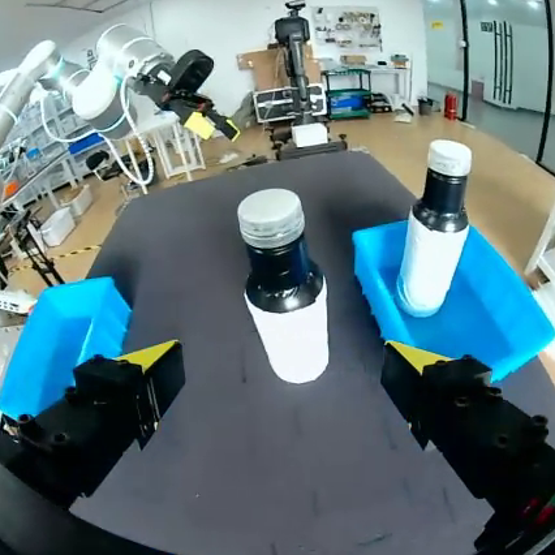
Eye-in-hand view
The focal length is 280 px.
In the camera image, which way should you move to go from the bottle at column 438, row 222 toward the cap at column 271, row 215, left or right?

Left

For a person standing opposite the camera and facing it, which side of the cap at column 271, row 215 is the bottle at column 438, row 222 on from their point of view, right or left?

Left

